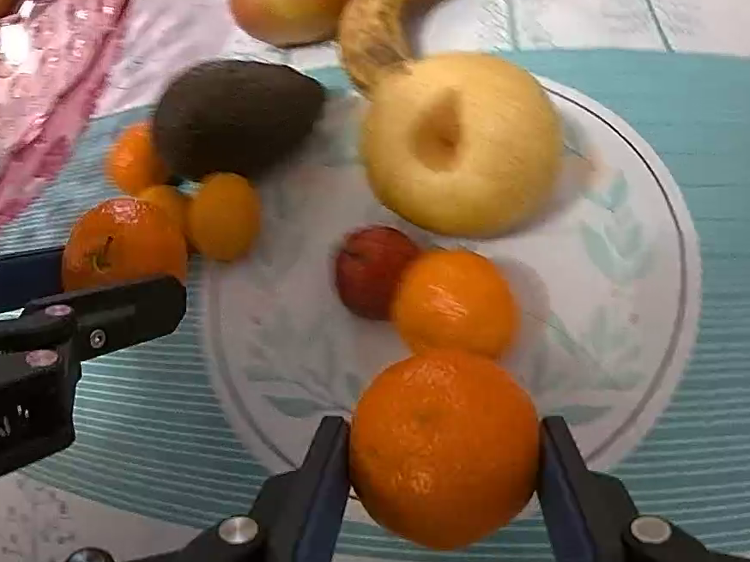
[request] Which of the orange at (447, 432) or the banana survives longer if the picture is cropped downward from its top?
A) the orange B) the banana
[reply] A
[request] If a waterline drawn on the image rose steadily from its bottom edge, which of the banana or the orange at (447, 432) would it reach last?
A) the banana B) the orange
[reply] A
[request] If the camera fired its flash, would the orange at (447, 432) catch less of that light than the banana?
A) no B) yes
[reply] A
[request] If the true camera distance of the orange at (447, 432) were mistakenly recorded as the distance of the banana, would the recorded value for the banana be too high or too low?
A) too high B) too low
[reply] B
